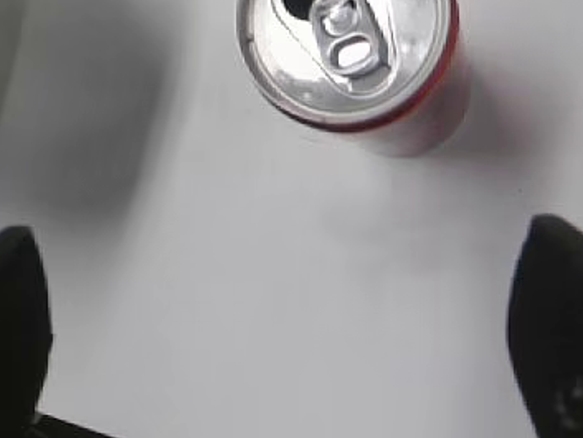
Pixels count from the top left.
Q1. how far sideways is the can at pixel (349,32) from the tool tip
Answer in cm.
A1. right 1.6cm

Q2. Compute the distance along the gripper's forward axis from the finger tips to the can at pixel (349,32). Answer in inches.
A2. around 2.8in

